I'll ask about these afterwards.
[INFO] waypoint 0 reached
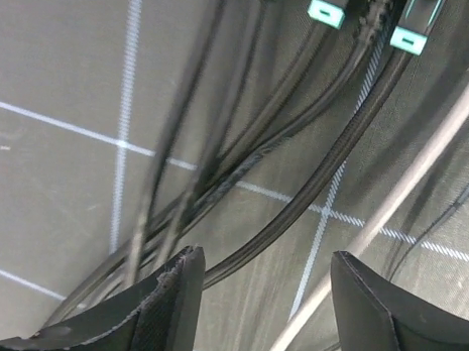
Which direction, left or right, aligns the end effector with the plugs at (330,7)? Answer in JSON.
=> {"value": "right"}
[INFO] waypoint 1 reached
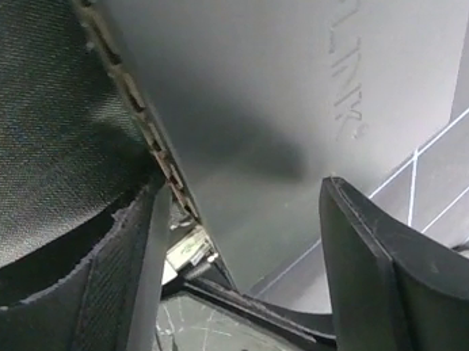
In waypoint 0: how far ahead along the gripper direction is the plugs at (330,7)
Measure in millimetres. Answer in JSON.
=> {"value_mm": 51}
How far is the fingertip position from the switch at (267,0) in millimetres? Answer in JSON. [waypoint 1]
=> {"value_mm": 62}
